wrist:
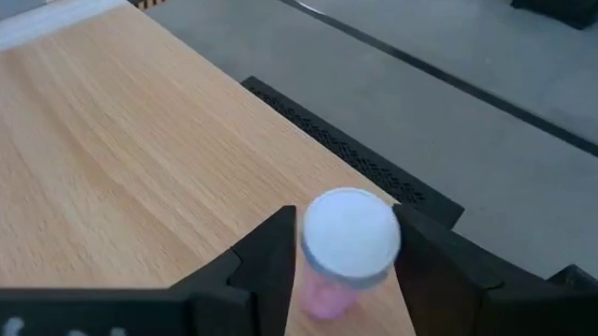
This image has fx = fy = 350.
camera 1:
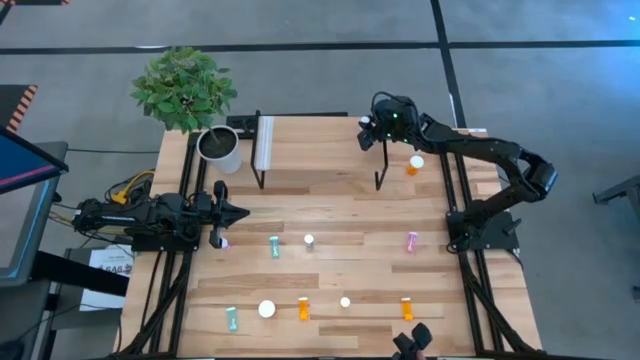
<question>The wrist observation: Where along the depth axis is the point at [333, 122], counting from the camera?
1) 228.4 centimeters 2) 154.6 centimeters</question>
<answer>2)</answer>
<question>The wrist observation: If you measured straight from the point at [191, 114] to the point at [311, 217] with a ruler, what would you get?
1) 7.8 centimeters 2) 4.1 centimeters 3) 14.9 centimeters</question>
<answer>3)</answer>
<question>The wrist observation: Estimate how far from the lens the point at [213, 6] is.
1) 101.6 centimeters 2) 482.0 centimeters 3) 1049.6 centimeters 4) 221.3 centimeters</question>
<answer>4)</answer>
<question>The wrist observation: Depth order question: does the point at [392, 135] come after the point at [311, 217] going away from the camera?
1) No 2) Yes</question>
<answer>2)</answer>
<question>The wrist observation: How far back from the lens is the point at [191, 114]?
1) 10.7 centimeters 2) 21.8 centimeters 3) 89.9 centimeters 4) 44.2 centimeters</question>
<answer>2)</answer>
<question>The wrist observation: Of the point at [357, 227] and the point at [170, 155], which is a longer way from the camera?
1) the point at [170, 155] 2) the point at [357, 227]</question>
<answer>1)</answer>
